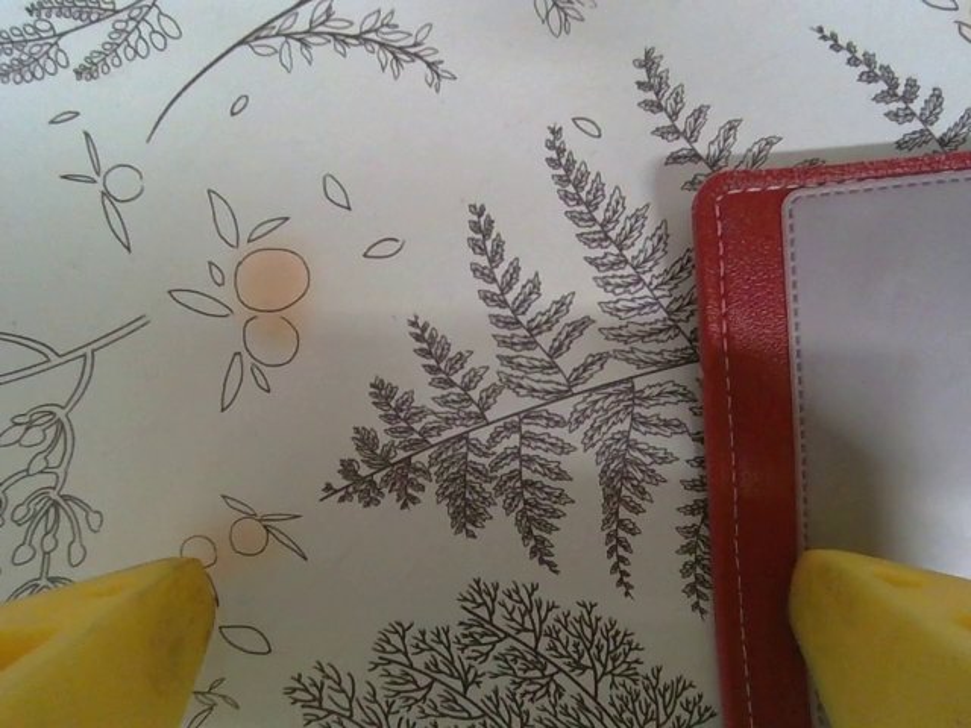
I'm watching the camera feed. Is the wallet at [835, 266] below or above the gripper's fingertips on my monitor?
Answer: above
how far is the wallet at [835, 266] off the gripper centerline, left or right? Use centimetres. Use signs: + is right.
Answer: 5.2
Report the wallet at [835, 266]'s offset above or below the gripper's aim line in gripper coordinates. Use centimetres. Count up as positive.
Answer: 4.6
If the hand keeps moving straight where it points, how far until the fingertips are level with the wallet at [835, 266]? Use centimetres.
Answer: 2.0
